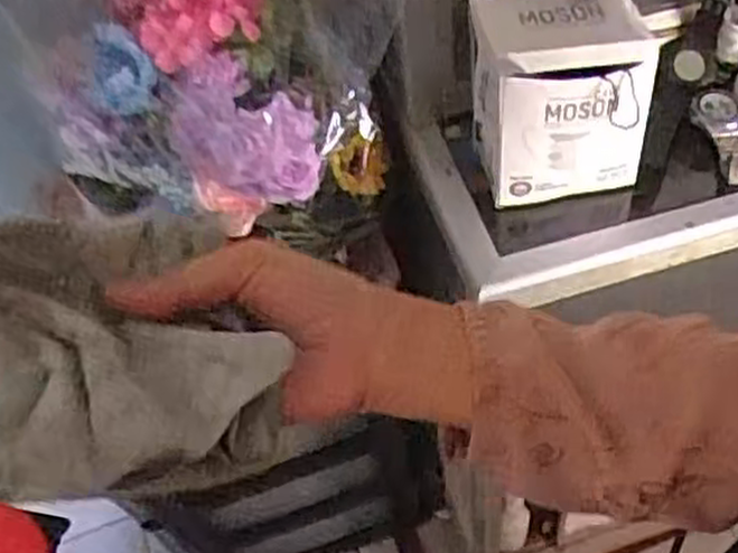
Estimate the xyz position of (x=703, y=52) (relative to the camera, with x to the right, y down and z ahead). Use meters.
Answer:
(0.314, -0.212, 0.802)

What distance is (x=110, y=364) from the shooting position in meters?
0.33

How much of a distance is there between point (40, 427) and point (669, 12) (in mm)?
649

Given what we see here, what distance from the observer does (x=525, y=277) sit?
709 mm

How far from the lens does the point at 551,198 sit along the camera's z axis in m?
0.74

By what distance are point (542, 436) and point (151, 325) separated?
0.17 m

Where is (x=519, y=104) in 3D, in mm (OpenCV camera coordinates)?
(112, -125, 651)

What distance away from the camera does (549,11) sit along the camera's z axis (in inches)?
25.93

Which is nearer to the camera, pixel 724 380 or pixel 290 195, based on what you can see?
pixel 724 380

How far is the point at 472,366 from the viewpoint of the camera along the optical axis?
0.39 meters

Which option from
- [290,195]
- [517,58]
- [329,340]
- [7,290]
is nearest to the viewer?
[7,290]

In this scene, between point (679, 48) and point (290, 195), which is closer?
point (290, 195)

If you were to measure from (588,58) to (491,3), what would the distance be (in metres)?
0.09

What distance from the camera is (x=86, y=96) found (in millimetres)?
714

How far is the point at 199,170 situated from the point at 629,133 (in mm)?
337

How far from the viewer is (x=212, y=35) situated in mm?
753

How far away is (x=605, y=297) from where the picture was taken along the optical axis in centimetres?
73.7

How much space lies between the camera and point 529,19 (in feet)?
2.13

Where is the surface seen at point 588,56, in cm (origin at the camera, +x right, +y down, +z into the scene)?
(15.4, -15.3, 61.2)

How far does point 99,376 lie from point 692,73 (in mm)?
659

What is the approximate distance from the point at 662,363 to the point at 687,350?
1.5cm

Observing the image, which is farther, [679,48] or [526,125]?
[679,48]

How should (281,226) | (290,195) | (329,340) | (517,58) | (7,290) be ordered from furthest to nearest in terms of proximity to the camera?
(281,226)
(290,195)
(517,58)
(329,340)
(7,290)
